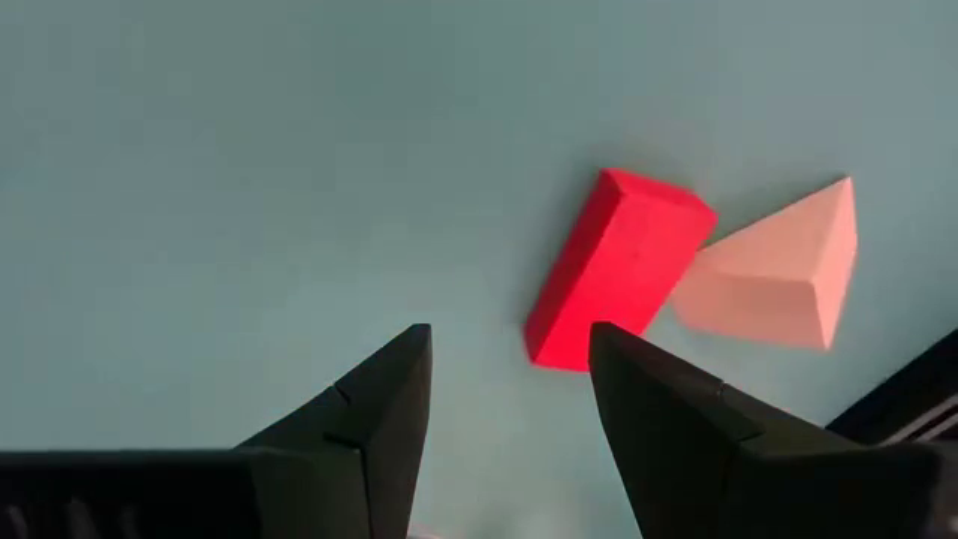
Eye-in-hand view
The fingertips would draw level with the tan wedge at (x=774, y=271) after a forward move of 4 cm.
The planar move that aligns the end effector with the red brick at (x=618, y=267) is 3 cm to the right and 1 cm up.
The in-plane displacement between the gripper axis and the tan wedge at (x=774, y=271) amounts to 8 cm to the right and 0 cm up.
